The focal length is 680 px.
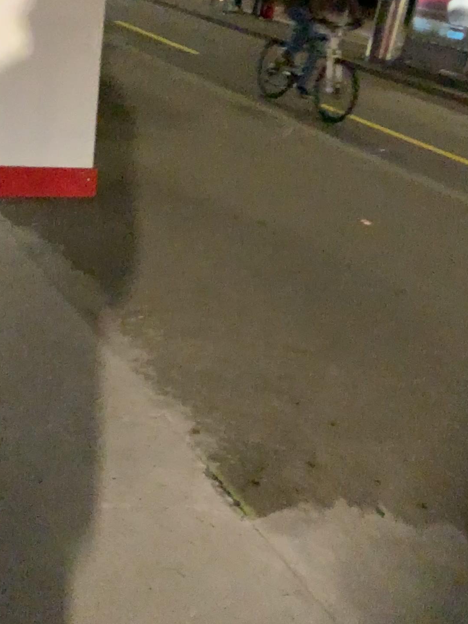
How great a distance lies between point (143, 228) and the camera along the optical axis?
324cm

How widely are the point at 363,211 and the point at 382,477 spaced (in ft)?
8.69

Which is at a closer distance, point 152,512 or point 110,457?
point 152,512

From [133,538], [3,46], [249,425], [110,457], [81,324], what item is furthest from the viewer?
[3,46]

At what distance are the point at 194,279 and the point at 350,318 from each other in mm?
652

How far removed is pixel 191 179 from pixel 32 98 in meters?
1.20

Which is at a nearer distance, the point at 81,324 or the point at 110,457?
the point at 110,457

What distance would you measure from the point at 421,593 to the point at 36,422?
101 centimetres

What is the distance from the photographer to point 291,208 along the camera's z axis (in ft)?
13.1

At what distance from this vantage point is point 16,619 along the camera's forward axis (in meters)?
1.26

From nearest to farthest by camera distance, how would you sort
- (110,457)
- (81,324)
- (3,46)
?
1. (110,457)
2. (81,324)
3. (3,46)

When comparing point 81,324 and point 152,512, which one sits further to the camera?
point 81,324

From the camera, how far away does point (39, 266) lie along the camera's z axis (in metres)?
2.64

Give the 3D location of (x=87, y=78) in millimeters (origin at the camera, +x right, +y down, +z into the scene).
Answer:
(-689, -1099, 3202)

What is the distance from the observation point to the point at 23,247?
2.79 m

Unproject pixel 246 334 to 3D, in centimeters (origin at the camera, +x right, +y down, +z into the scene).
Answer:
(5, 8, 246)

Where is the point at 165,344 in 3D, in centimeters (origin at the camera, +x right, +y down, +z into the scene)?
(-23, 11, 228)

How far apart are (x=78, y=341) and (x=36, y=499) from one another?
727 mm

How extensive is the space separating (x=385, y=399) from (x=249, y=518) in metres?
0.80

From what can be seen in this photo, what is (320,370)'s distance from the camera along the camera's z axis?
233 cm

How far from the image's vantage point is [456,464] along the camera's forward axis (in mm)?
1994

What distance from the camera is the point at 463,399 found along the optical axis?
7.69ft

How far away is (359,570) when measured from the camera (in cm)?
153
